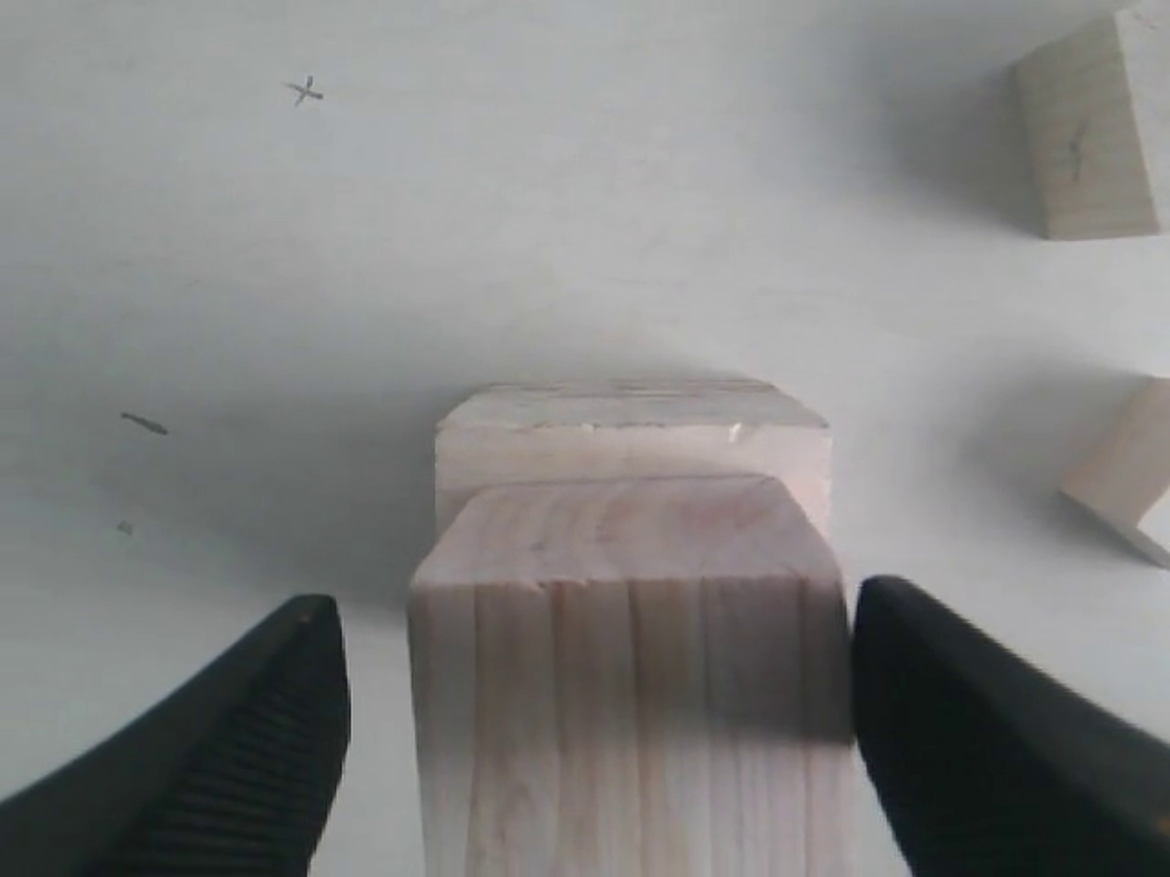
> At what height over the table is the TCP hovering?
13.9 centimetres.
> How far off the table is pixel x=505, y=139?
0.0 centimetres.
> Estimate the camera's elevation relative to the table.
25.4 centimetres.
